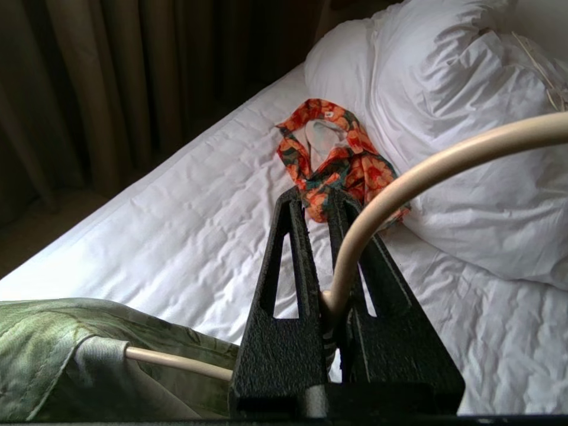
<question>Distance of the bunched white duvet at [499, 178] from the lens?
a) 130 cm
b) 31 cm
c) 50 cm
d) 81 cm</question>
<answer>d)</answer>
<question>In this picture, how far from the camera is point [66, 241]?
a) 79 cm
b) 39 cm</question>
<answer>a)</answer>
<question>whats closer to the camera point [321, 178] or point [89, 150]
a) point [89, 150]
b) point [321, 178]</question>
<answer>b)</answer>
<question>Find out if point [512, 364] is farther than 31 cm from the camera
a) Yes
b) No</question>
<answer>a)</answer>
<question>From this vantage point, how far off is point [102, 160]?
a) 155 cm
b) 274 cm</question>
<answer>a)</answer>
